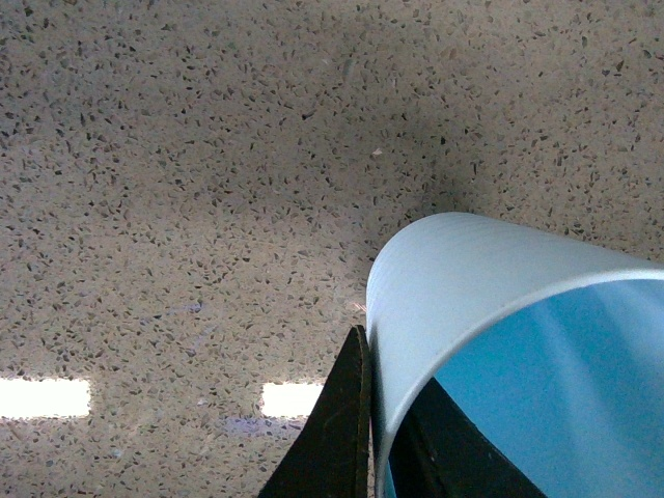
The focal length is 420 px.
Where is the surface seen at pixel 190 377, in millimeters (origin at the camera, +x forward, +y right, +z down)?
(163, -56, 48)

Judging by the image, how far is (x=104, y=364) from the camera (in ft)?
0.52

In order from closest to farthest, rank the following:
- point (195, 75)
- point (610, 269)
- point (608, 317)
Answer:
point (610, 269) < point (608, 317) < point (195, 75)

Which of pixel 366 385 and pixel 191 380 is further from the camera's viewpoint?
pixel 191 380

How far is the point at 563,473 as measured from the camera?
10.8 cm

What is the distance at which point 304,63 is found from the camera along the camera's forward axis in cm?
15.0

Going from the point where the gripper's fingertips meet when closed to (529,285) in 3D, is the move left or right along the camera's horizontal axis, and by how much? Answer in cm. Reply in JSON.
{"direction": "right", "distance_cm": 2.2}

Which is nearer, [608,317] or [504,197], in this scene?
[608,317]

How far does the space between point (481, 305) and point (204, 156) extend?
0.12 m

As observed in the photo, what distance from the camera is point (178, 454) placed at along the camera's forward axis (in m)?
0.17

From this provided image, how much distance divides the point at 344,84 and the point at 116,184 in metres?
0.09

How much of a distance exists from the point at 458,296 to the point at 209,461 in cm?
14.3

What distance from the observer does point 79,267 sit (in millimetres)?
152

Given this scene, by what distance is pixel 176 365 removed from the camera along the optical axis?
16.2 centimetres

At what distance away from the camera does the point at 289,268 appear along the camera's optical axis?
6.33 inches

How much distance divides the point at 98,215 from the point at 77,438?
89 millimetres

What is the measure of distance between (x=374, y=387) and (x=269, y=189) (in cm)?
9.3

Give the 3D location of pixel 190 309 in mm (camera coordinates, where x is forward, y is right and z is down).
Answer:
(159, -54, 21)

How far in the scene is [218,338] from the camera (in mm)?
162

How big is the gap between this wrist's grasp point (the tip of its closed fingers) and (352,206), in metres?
0.07

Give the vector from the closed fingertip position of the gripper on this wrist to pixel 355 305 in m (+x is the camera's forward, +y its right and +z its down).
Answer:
(0.064, 0.001, -0.001)

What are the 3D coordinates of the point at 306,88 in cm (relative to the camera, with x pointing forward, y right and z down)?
(15.1, -0.9, -6.1)

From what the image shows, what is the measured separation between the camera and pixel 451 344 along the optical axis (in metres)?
0.06

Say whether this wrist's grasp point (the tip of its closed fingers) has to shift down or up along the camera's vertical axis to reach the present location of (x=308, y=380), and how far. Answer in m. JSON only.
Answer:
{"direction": "down", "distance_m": 0.030}

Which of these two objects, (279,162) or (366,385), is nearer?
(366,385)

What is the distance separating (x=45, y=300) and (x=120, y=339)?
1.21 inches

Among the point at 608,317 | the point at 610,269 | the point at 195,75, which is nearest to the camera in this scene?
the point at 610,269
